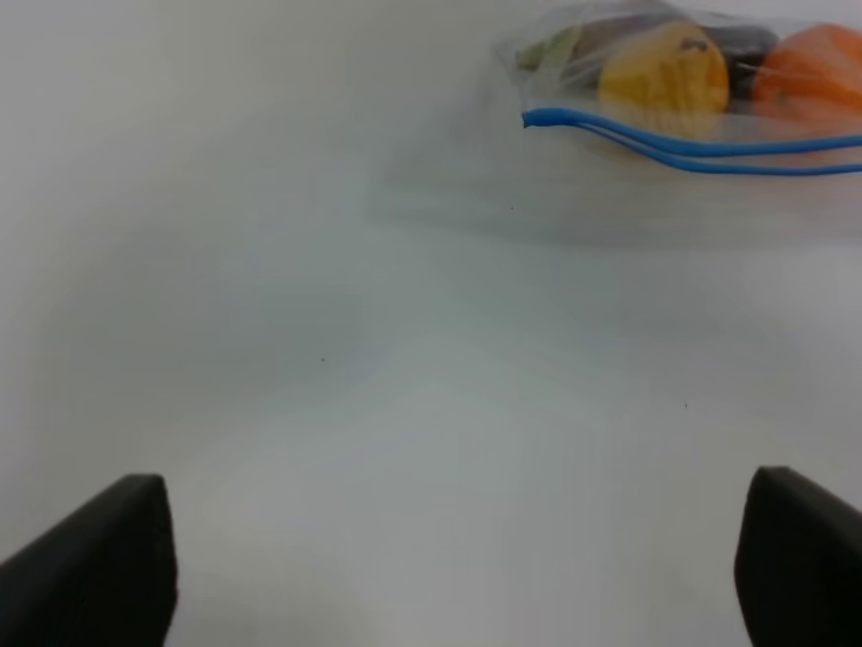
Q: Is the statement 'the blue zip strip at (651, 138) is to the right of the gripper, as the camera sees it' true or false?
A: True.
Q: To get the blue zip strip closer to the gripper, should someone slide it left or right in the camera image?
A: Left.
